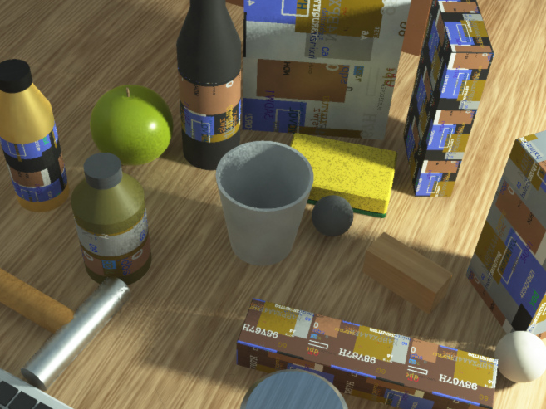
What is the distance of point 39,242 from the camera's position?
759 millimetres

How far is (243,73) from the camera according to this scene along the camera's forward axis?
815mm

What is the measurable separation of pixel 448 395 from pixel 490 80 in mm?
449

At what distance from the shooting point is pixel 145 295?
0.724 m

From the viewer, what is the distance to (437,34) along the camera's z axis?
730 millimetres

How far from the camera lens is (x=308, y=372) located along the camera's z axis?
55.4 cm

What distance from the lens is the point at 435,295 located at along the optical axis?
2.302 ft

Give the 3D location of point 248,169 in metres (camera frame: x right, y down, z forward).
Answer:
(-0.022, -0.032, 0.745)

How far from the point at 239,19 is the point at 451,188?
1.203 feet

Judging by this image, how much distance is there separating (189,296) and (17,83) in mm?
237

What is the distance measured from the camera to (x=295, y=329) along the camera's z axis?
0.663 meters

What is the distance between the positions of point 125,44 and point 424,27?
1.162 ft

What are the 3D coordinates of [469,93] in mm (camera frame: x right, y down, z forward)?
(175, -99, 716)

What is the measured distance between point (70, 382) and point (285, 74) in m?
0.363

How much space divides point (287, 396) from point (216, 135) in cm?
32.9

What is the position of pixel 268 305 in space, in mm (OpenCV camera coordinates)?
(-4, 85, 678)

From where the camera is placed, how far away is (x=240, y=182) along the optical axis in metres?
0.749

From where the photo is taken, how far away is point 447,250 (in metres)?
0.773
